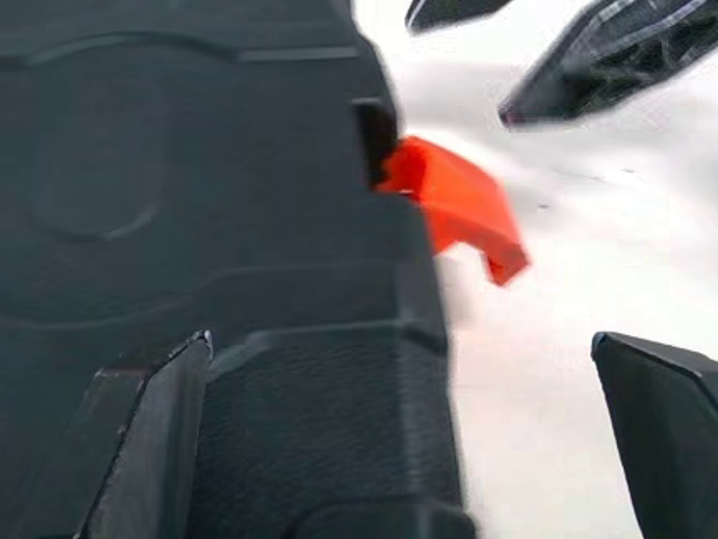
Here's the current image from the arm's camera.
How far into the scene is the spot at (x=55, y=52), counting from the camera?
17.4 cm
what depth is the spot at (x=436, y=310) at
11.8 cm
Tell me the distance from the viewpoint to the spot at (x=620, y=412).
9.6 cm
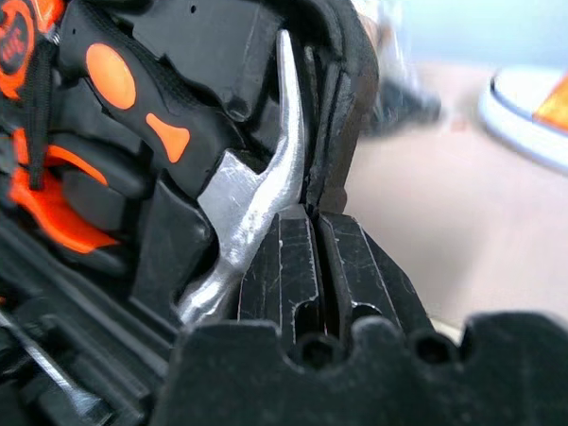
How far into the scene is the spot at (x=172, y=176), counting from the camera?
14.8 cm
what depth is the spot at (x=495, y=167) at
30.4 cm
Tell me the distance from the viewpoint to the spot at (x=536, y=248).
23.5 cm
